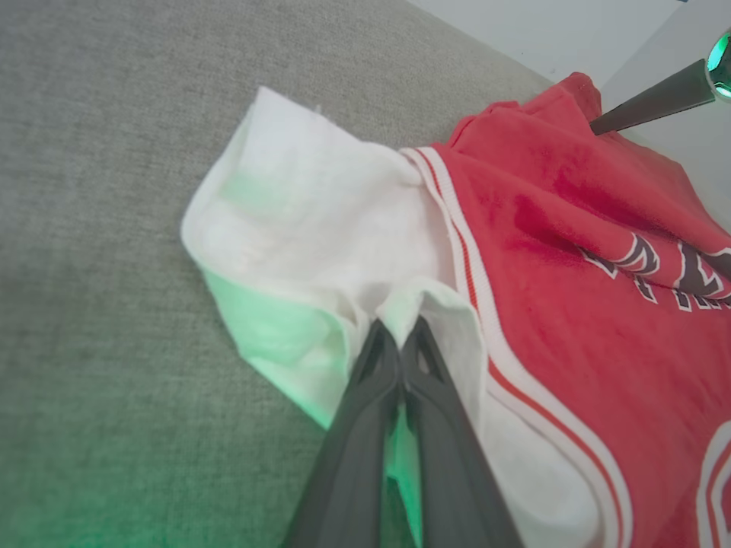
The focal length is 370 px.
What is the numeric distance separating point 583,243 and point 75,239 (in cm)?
16.0

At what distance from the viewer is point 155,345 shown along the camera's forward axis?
8.2cm

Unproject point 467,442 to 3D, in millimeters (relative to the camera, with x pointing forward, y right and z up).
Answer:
(62, 17, -28)

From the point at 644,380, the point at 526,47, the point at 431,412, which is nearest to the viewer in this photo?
the point at 431,412

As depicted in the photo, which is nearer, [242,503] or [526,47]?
[242,503]

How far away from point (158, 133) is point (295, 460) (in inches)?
3.55

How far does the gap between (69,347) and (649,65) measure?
0.855 m

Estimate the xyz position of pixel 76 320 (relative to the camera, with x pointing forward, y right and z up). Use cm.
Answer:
(7.9, -5.7, -0.9)

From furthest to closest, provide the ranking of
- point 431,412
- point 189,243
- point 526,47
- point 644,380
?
point 526,47 → point 644,380 → point 189,243 → point 431,412

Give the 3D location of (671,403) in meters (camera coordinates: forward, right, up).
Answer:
(0.131, 0.117, -0.050)

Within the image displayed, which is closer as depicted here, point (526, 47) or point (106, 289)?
point (106, 289)

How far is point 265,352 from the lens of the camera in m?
0.087

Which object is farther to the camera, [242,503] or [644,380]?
[644,380]

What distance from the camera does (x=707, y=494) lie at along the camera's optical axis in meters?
0.120

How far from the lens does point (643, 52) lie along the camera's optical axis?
575mm

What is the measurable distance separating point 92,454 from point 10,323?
0.030 meters

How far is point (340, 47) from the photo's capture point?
0.158 meters

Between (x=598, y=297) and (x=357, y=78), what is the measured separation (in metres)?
0.133

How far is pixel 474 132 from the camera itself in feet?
0.471

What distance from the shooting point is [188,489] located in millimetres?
74

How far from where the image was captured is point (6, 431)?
6.9cm

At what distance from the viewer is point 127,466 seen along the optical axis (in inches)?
2.86
